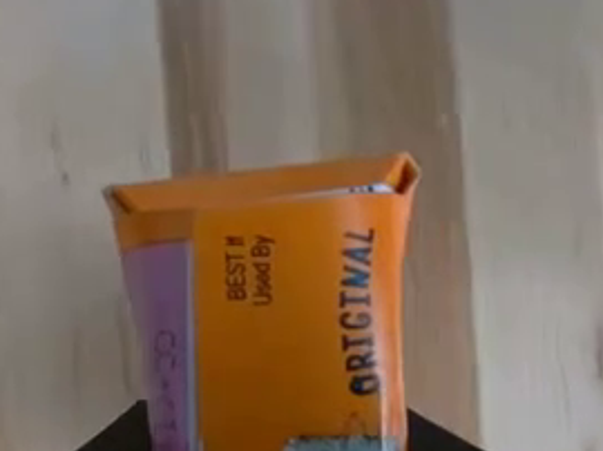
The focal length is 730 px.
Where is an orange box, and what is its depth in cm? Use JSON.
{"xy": [262, 248], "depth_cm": 7.9}
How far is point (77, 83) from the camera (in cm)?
21.0
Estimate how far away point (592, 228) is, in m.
0.22
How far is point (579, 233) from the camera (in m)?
0.22
